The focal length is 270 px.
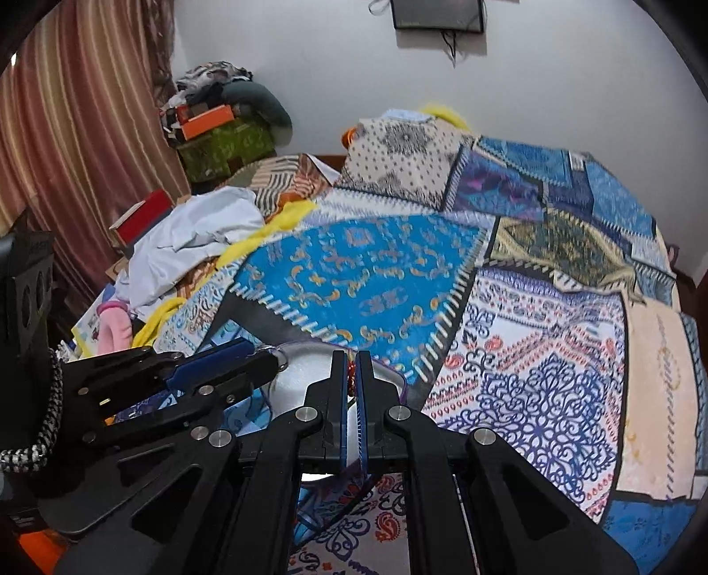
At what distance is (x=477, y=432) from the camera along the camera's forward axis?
2.60 inches

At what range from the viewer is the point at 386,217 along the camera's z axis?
0.34 meters

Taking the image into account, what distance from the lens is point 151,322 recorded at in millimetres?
470

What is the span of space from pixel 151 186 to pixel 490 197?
5.831 feet

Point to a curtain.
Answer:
[75,146]

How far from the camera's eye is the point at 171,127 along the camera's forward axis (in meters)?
1.15

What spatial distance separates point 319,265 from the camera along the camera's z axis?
0.27m

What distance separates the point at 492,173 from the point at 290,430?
576mm

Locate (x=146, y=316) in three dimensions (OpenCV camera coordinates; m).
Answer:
(-0.449, 0.053, 0.497)

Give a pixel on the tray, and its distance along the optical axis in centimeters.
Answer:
(305, 367), 18.6 centimeters

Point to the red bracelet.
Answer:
[351,376]

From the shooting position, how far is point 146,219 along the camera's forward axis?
0.86m

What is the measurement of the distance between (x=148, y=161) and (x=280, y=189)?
1.12m

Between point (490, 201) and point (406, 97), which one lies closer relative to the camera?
point (490, 201)

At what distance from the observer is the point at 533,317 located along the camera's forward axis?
202mm

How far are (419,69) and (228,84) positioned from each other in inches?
39.00

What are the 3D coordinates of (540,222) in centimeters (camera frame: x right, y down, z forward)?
(28.6, -10.2, 31.5)

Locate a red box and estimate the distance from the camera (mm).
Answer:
(142,217), 846 mm

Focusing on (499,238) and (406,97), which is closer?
(499,238)

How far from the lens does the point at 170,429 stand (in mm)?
83

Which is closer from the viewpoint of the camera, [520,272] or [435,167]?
[520,272]
